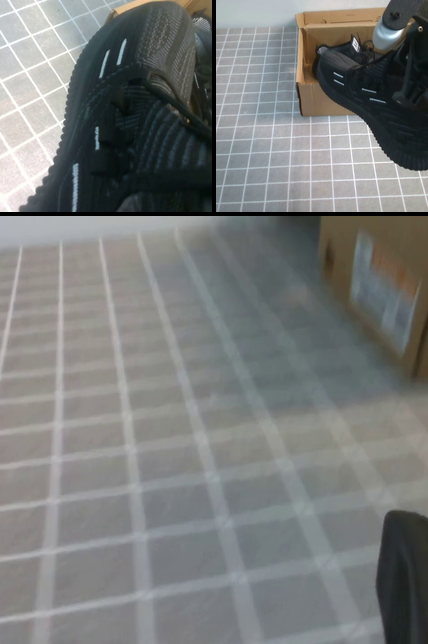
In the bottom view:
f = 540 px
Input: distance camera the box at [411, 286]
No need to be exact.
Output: 39 cm.
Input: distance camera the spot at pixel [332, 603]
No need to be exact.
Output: 27 cm.
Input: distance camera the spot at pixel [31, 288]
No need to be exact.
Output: 58 cm.
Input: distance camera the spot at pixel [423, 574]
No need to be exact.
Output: 8 cm.
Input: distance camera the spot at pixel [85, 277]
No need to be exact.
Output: 60 cm.
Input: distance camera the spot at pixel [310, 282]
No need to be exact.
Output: 57 cm.
